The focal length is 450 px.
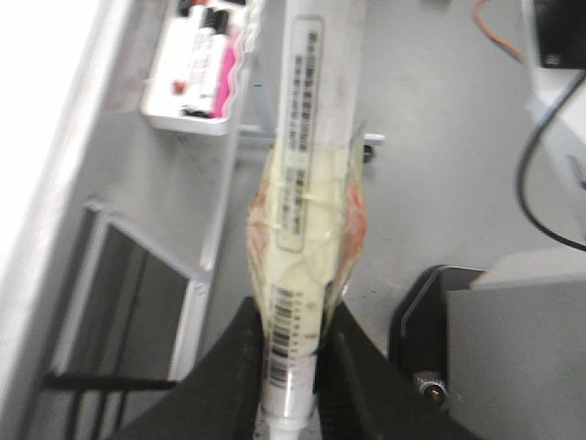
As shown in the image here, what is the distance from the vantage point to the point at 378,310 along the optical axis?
0.996 meters

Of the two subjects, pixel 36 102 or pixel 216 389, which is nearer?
pixel 216 389

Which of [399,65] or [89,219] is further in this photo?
[399,65]

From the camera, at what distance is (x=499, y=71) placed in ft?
3.965

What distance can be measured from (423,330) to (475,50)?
79.8 centimetres

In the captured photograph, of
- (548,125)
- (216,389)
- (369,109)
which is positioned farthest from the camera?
(369,109)

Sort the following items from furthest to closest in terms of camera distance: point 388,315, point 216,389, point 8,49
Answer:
1. point 388,315
2. point 8,49
3. point 216,389

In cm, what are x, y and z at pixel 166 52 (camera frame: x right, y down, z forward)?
(-13.5, -15.8, 48.0)

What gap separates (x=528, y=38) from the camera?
1.290 ft

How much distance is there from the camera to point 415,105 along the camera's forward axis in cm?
119.1

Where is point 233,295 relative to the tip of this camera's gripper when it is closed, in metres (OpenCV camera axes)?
(-0.139, 0.183, 0.927)

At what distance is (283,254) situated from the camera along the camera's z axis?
0.093 m

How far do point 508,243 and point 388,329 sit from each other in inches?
13.36

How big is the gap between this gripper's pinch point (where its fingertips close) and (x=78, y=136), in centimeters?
22.4

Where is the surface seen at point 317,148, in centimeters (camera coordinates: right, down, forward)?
(0.5, -1.0, 8.7)

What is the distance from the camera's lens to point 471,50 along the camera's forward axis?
1.242 m

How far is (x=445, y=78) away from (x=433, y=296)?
2.071 feet

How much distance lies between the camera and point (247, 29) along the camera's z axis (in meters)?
0.506

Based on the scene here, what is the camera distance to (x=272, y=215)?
0.303ft

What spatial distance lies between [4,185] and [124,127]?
0.171 meters

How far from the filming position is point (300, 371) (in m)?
0.101

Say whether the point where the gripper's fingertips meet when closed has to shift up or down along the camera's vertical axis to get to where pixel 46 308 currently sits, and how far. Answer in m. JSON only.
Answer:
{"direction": "down", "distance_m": 0.030}

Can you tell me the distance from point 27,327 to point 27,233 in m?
0.052

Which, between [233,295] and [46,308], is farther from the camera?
[233,295]

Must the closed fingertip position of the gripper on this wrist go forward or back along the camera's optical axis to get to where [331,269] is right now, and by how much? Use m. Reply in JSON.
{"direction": "back", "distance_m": 0.020}

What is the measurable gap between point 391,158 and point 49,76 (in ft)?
3.112

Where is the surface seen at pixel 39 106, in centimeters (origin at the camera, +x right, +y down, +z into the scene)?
(-14.9, -5.6, 26.9)
